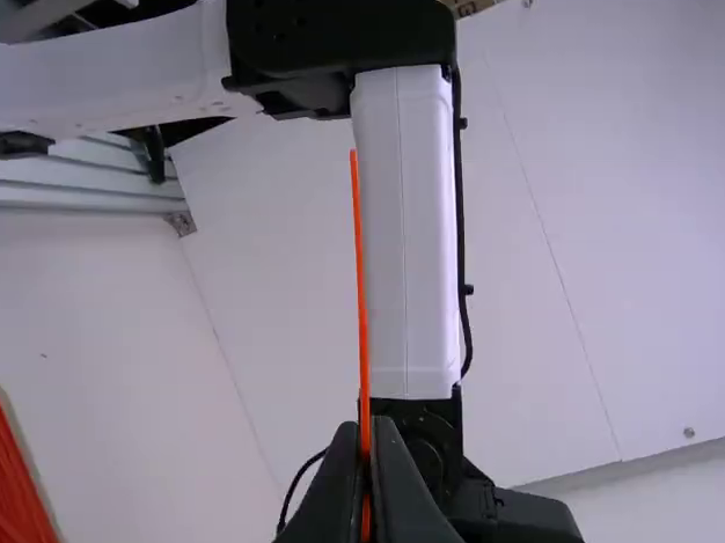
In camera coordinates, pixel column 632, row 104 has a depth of 68.6 centimeters.
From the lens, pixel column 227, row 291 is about 82.4 centimeters away.
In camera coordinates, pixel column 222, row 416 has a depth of 77.2 centimeters.
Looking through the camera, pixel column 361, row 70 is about 23.9 centimeters away.
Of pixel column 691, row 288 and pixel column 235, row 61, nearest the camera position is pixel column 235, row 61.
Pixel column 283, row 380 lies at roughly 82.4 centimeters from the camera.
